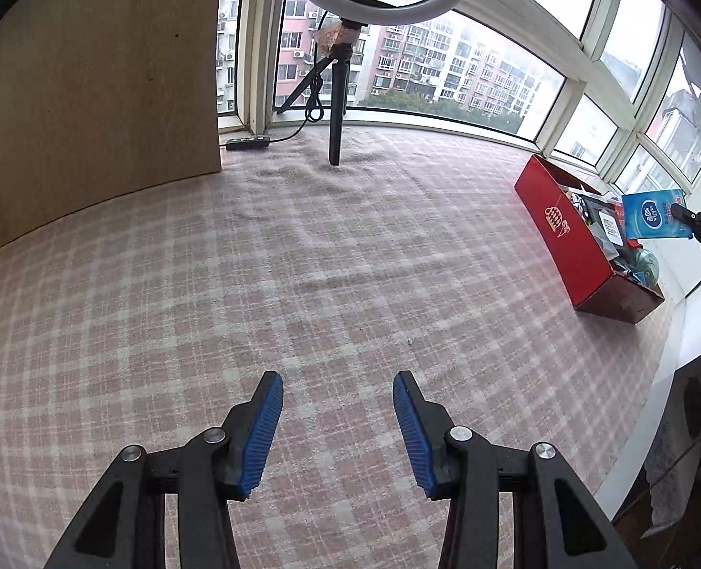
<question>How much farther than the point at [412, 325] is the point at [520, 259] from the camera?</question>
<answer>103 millimetres</answer>
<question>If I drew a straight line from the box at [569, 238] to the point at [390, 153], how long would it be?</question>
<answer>325 millimetres</answer>
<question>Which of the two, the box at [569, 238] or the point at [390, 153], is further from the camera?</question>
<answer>The point at [390, 153]</answer>
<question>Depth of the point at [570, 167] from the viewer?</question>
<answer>851 millimetres</answer>
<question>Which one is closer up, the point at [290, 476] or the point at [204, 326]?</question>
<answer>The point at [290, 476]</answer>
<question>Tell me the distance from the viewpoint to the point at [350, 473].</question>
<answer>178 millimetres</answer>
